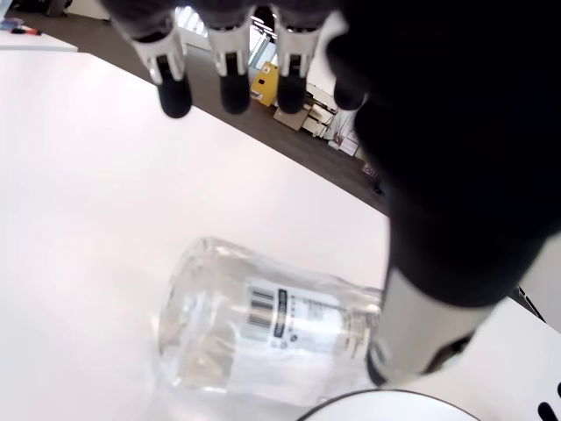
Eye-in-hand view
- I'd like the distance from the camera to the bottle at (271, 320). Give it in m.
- 0.114 m
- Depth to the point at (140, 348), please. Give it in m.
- 0.141 m
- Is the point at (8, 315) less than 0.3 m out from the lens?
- yes
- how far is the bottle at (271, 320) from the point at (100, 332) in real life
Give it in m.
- 0.078 m
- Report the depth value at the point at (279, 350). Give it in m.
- 0.116 m
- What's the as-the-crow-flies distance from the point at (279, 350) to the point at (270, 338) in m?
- 0.006 m
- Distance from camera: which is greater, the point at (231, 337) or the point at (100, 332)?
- the point at (100, 332)
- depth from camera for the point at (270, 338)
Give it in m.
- 0.114 m
